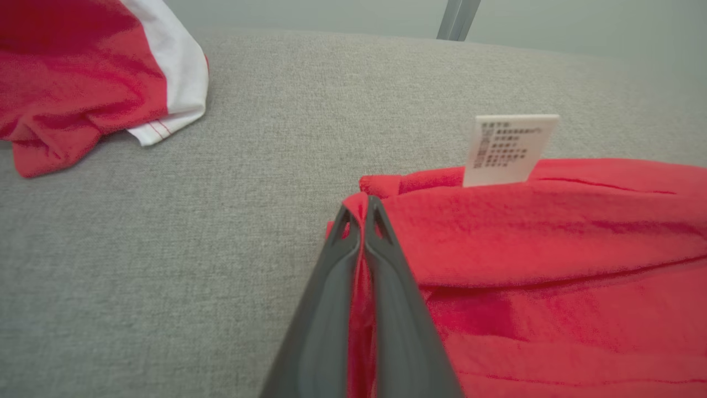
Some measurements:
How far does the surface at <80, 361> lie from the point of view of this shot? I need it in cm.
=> 9.4 centimetres
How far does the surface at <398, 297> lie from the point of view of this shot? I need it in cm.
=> 6.5 centimetres
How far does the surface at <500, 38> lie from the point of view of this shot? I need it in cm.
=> 64.0 centimetres
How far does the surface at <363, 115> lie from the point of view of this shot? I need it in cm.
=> 19.1 centimetres
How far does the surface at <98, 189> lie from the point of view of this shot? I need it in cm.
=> 13.5 centimetres
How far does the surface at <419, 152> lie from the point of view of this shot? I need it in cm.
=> 17.3 centimetres
